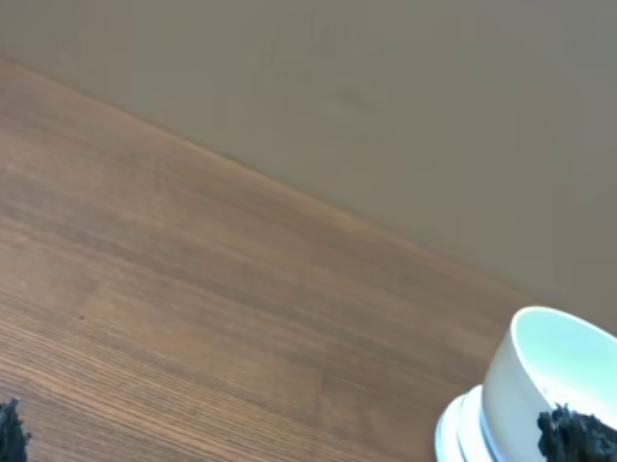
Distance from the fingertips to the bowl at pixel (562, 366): 35.5 cm.
